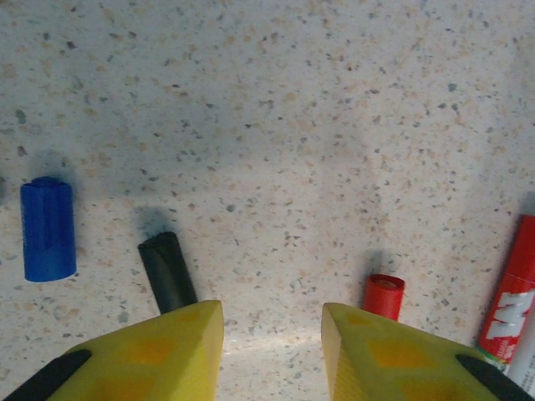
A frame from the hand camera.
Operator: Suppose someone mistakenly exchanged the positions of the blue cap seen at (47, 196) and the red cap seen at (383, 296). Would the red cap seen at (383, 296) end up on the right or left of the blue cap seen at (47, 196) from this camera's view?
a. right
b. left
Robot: b
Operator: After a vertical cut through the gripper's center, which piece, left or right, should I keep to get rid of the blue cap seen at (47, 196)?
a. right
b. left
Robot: a
